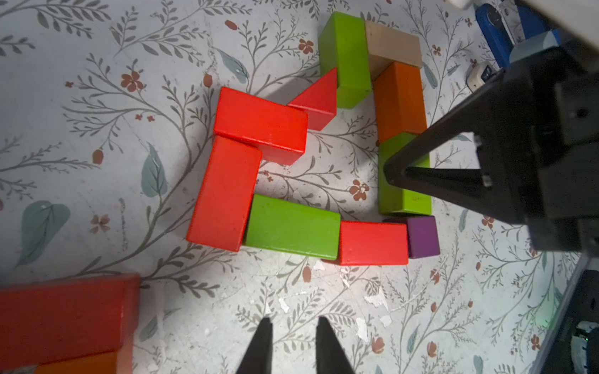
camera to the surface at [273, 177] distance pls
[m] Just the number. 0.179
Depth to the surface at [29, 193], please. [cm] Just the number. 12.5
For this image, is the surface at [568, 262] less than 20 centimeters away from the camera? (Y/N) N.
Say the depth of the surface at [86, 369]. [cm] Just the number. 9.9
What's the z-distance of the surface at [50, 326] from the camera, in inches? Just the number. 3.8
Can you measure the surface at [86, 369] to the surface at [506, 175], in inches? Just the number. 8.3
